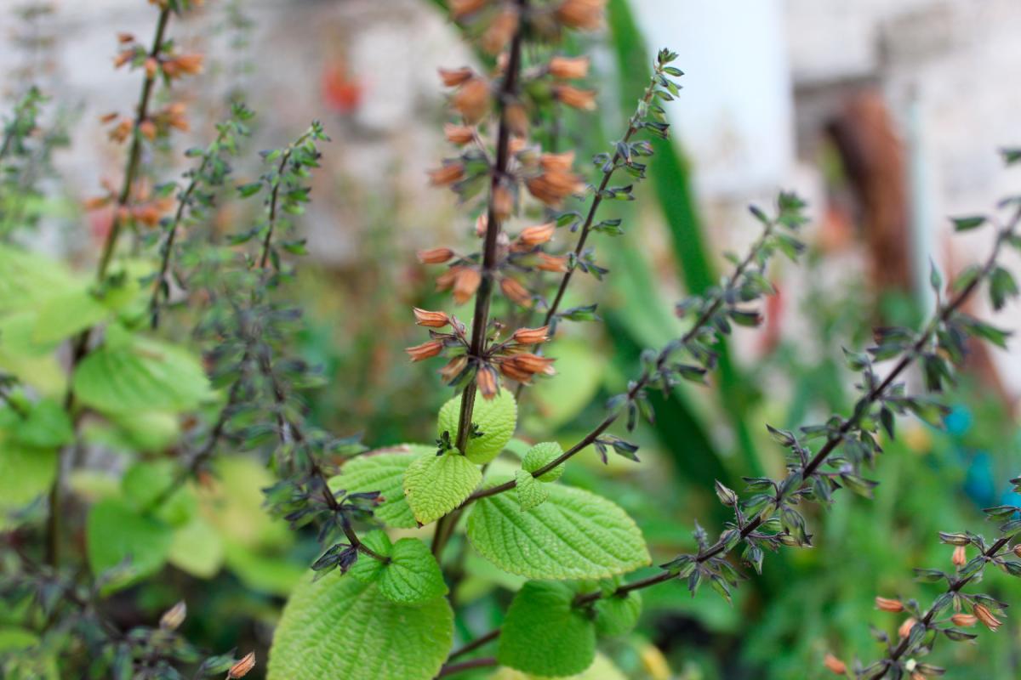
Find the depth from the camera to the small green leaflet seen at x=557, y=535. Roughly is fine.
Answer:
45 cm
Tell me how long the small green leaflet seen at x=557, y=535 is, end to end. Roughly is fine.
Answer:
6 cm
